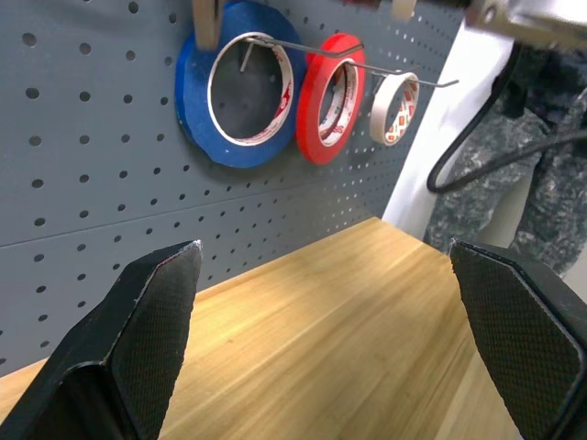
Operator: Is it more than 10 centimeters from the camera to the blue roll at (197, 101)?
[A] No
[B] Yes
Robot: B
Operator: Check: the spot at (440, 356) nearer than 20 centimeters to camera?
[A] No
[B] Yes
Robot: A
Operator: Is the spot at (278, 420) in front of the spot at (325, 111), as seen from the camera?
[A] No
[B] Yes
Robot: B
